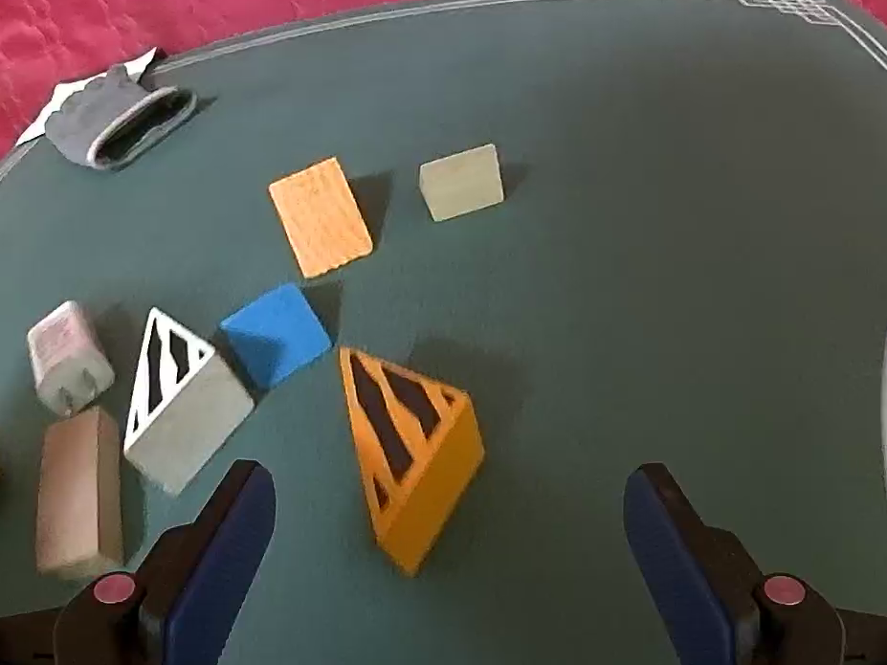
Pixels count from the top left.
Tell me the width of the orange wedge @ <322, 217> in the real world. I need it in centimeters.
Best guess: 3.0 cm.
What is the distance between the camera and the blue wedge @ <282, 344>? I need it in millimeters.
191 mm.
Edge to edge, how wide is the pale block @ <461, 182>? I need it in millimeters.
That'd be about 32 mm.
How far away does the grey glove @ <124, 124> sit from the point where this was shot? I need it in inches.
Roughly 13.1 in from the viewpoint.
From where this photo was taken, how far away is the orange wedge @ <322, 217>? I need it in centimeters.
22.4 cm or so.
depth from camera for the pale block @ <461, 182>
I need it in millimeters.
I'd say 223 mm.
